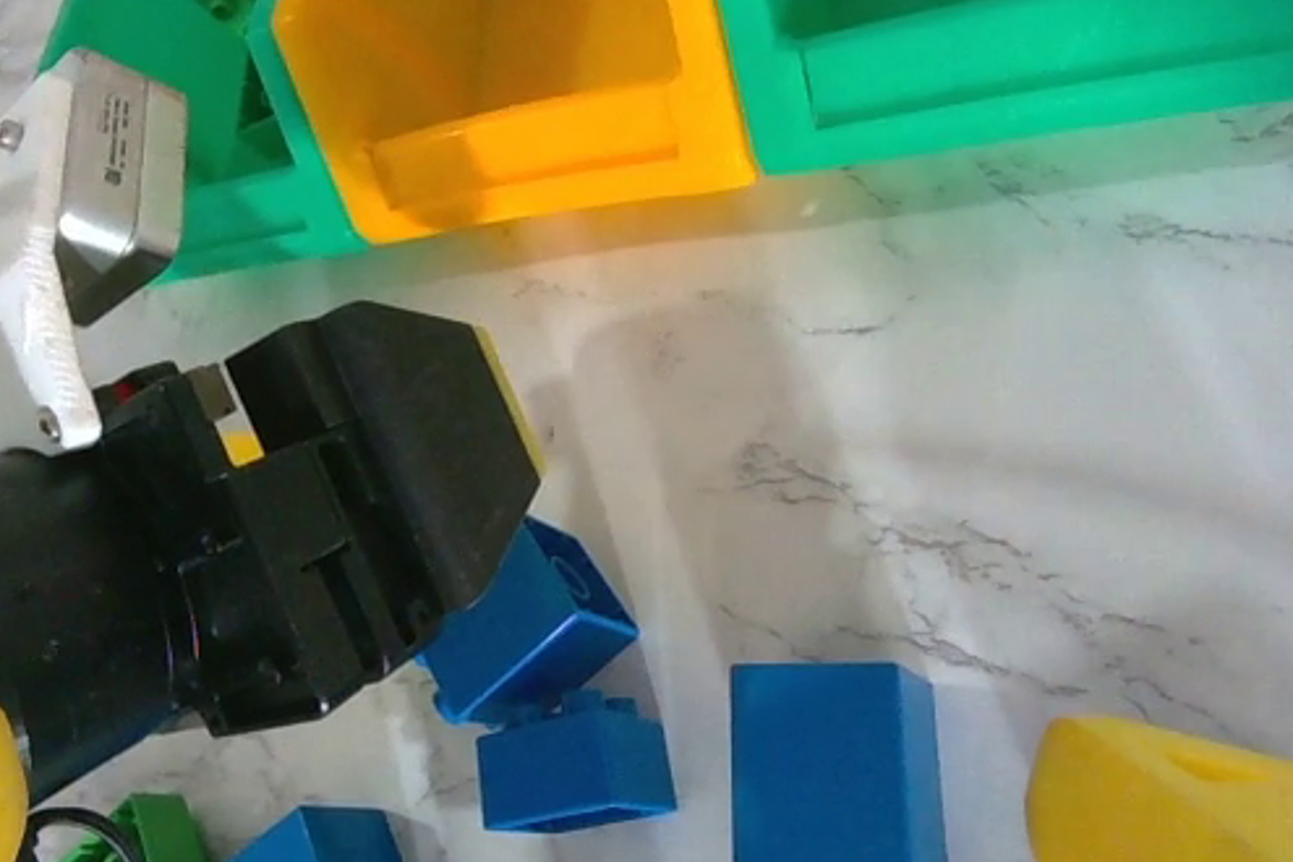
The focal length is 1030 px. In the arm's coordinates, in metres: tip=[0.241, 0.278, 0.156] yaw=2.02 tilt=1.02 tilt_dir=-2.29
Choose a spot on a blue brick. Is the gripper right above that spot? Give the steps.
Blue brick: at (837, 740)
Spot straight below the gripper: (873, 828)
Offset right in the image ≈ -0.004 m
Offset up in the image ≈ 0.014 m
Image right, in the arm's axes = (cos(yaw), sin(yaw)) = (cos(2.02), sin(2.02)) = (-0.434, 0.901)
Image up, in the arm's axes = (-sin(yaw), cos(yaw)) = (-0.901, -0.434)
Move = offset right * image right + offset up * image up = -0.004 * (-0.434, 0.901) + 0.014 * (-0.901, -0.434) = (-0.011, -0.010) m
Goal = tip + move = (0.241, 0.278) + (-0.011, -0.010) = (0.230, 0.268) m
Length of the move = sqrt((-0.011)^2 + (-0.010)^2) = 0.015 m
Lined up (within 0.02 m)? 0.015 < 0.02, so yes
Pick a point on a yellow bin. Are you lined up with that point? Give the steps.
Yellow bin: at (500, 35)
Spot straight below the gripper: (873, 828)
Offset right in the image ≈ -0.091 m
Offset up in the image ≈ 0.244 m
Image right, in the arm's axes = (cos(yaw), sin(yaw)) = (cos(2.02), sin(2.02)) = (-0.434, 0.901)
Image up, in the arm's axes = (-sin(yaw), cos(yaw)) = (-0.901, -0.434)
Move = offset right * image right + offset up * image up = -0.091 * (-0.434, 0.901) + 0.244 * (-0.901, -0.434) = (-0.180, -0.188) m
Goal = tip + move = (0.241, 0.278) + (-0.180, -0.188) = (0.061, 0.090) m
Length of the move = sqrt((-0.180)^2 + (-0.188)^2) = 0.260 m
Lined up (within 0.02 m)? 0.260 >= 0.02, so no
